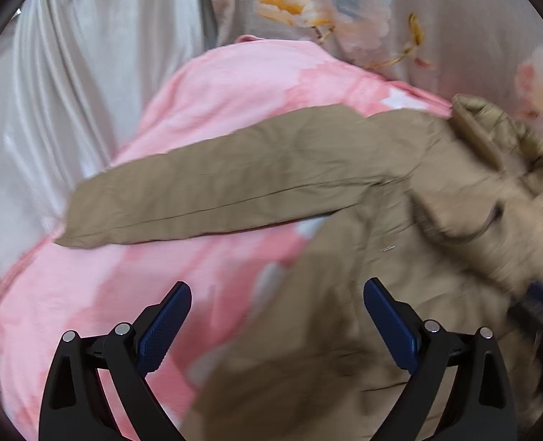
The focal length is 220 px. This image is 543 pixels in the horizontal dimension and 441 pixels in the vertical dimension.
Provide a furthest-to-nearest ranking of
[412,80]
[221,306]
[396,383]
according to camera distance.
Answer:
[412,80], [221,306], [396,383]

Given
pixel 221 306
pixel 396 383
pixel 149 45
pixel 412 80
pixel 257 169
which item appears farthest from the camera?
pixel 412 80

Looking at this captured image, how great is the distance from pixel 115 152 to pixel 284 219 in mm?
357

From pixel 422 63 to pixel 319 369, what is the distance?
526 mm

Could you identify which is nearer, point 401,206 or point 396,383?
point 396,383

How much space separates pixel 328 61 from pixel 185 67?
30.1 cm

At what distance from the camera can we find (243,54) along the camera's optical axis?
33.5cm

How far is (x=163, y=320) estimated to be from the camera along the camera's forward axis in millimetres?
81

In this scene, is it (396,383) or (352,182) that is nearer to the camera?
(396,383)

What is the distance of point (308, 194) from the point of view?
195 mm

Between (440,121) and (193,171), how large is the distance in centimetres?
37.4

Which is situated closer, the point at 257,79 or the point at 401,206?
the point at 401,206

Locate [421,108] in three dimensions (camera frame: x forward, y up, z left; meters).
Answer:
(0.308, 0.210, -0.282)

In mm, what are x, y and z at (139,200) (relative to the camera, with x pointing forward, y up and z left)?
(226, 22, 155)

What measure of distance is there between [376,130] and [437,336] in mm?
248

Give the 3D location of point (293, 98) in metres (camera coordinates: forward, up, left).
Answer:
(0.287, 0.176, -0.031)

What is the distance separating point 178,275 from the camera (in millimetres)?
181

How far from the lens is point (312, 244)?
159 millimetres

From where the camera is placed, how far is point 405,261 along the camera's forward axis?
0.470 feet

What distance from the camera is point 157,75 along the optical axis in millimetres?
331

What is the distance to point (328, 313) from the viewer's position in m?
0.129

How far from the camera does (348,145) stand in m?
0.220

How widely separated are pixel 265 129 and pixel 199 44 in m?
0.336
